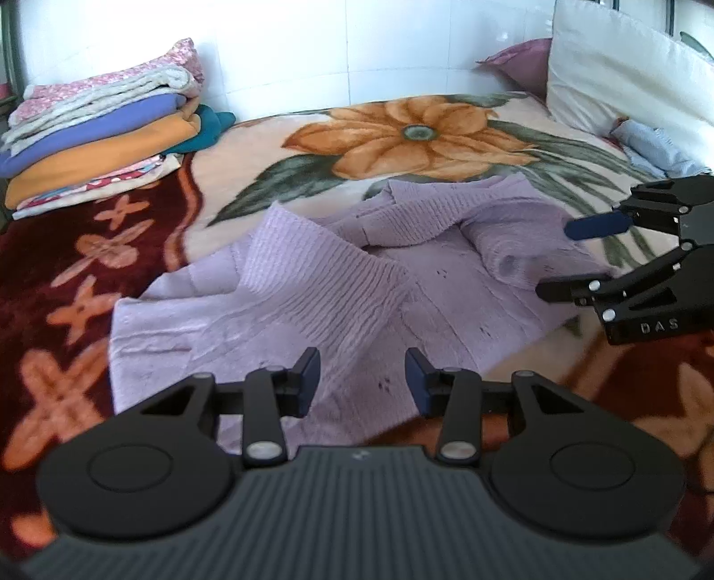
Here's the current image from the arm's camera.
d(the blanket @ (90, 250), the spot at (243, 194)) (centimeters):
25
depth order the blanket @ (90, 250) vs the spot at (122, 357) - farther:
blanket @ (90, 250)
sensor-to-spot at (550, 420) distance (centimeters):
6
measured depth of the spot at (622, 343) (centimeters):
13
